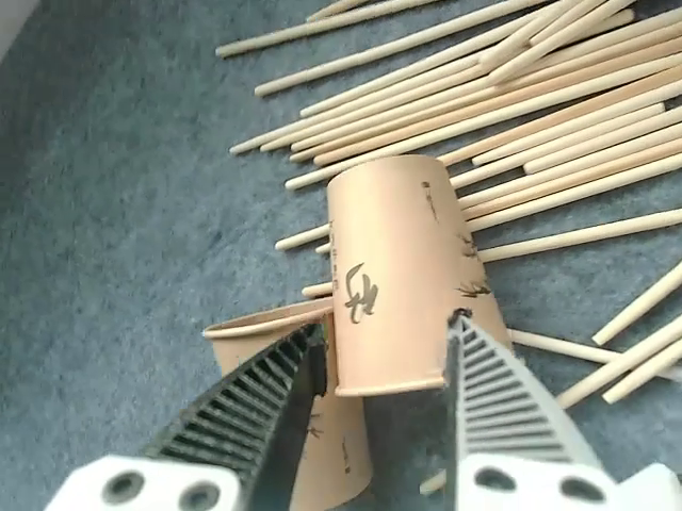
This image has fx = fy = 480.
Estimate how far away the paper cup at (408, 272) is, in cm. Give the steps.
Physical size ≈ 5.8 cm
Opposite edges: (333, 283), (481, 263)
Size in pixels = √((481 − 333)² + (283 − 263)²) = 149 px
Distance from the camera = focal length × physical size / size in pixels = 480 × 5.8 / 149 = 18.7 cm
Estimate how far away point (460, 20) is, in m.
0.226
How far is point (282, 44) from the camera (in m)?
0.283
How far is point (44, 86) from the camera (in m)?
0.406
